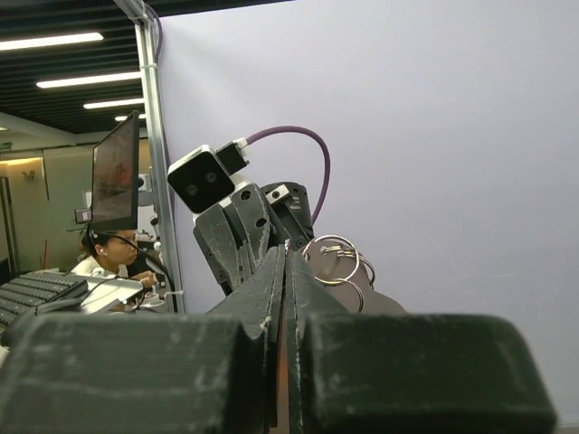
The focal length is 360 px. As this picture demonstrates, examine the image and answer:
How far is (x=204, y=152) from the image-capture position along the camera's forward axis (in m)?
0.265

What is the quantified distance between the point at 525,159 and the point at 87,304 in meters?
0.869

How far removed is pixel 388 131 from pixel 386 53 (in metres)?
0.159

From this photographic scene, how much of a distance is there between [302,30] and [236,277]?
686 millimetres

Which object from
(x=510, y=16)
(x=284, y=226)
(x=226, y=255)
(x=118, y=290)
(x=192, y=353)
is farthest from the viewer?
(x=510, y=16)

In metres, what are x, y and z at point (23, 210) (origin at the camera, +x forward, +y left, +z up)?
(5.019, 3.837, 0.091)

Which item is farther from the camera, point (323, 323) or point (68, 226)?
point (68, 226)

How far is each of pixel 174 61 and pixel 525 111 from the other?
0.743 metres

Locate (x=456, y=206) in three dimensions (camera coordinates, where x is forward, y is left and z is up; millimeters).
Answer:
(750, -352, 21)

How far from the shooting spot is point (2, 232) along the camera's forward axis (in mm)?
5048

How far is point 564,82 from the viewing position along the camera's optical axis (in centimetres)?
72.1

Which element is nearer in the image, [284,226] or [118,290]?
[284,226]

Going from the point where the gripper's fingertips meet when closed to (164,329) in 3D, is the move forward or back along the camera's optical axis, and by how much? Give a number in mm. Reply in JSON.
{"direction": "back", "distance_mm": 116}

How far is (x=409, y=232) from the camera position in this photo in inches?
29.82

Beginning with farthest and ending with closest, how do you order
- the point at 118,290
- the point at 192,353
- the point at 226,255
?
the point at 118,290
the point at 226,255
the point at 192,353

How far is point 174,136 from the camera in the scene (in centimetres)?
75.8

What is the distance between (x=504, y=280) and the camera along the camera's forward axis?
0.757 meters

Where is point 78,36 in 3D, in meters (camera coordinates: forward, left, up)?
(2.923, 1.774, 1.503)

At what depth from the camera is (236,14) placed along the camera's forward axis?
2.402 feet

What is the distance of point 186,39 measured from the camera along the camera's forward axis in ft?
2.430

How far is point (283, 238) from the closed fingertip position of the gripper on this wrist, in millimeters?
90

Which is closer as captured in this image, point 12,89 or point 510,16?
point 510,16

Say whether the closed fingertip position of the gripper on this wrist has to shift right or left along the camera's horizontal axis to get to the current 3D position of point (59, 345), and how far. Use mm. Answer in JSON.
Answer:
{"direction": "left", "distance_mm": 19}

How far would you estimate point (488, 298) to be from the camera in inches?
29.95

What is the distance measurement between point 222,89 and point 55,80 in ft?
12.677

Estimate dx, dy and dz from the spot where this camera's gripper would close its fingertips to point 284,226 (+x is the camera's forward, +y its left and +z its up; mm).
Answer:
(114, 2, 11)

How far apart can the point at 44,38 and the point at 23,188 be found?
294.5cm
